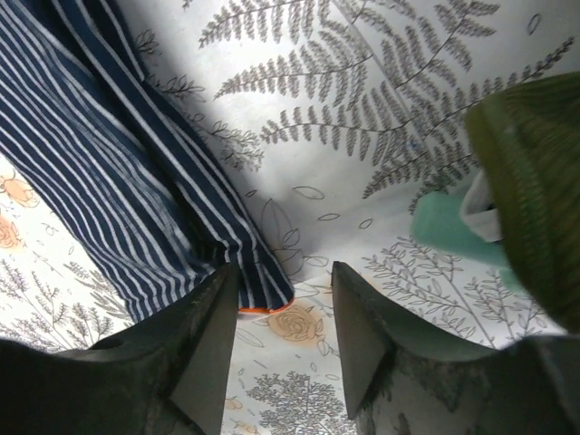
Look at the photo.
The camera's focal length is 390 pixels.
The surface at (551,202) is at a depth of 6.7 cm.
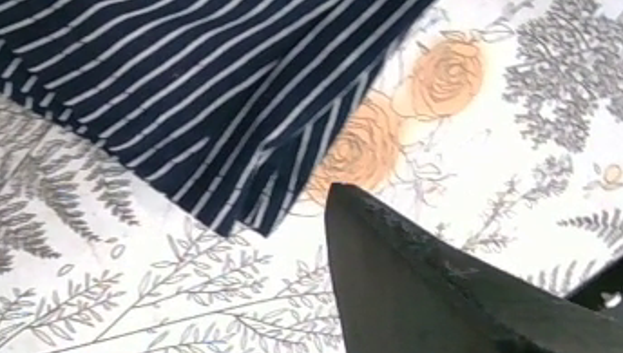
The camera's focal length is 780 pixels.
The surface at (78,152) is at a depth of 21.9 cm.
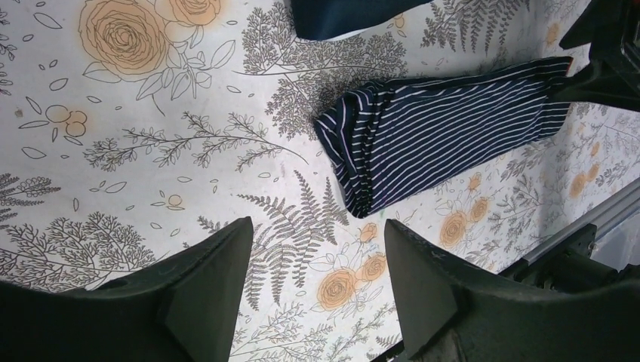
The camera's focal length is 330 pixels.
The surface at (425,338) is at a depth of 9.1 cm.
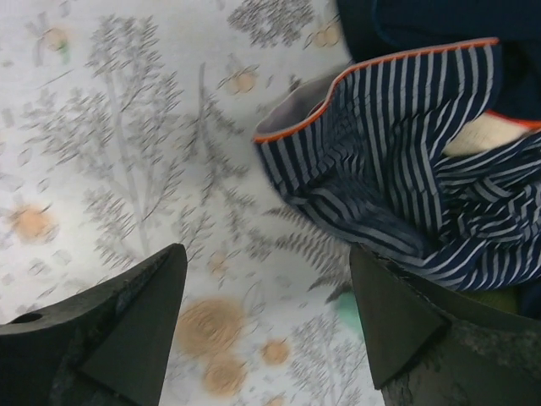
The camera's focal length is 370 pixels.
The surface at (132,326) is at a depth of 9.2 cm.
